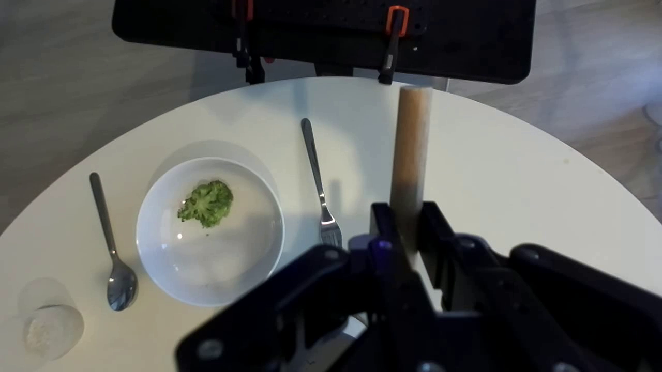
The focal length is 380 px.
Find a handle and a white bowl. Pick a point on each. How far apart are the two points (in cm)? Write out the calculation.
Handle: at (95, 180), depth ~ 51.6 cm
White bowl: at (205, 264), depth ~ 49.5 cm
Difference in the image plane ~ 19.2 cm
Depth difference = 51.6 - 49.5 = 2.1 cm
Straight-line distance = sqrt(difference in the image plane**2 + depth difference**2) = sqrt(19.2**2 + 2.1**2) = 19.3 cm
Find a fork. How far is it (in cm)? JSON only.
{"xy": [329, 229], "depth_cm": 50.3}
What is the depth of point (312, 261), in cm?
11.6
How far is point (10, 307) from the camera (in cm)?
50.4
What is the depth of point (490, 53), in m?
0.538
